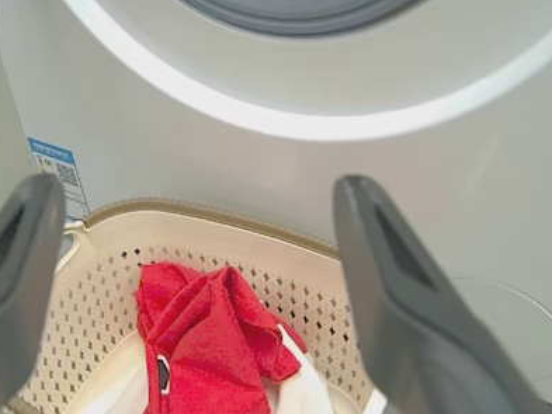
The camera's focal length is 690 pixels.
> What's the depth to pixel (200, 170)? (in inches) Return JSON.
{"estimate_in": 22.9}
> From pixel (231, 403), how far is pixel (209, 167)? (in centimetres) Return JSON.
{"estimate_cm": 19.4}
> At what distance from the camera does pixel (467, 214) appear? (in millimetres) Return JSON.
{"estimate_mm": 498}
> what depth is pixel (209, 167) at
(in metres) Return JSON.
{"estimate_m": 0.575}
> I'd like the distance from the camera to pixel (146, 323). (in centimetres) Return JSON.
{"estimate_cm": 59.7}
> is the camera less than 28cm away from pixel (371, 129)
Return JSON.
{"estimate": false}
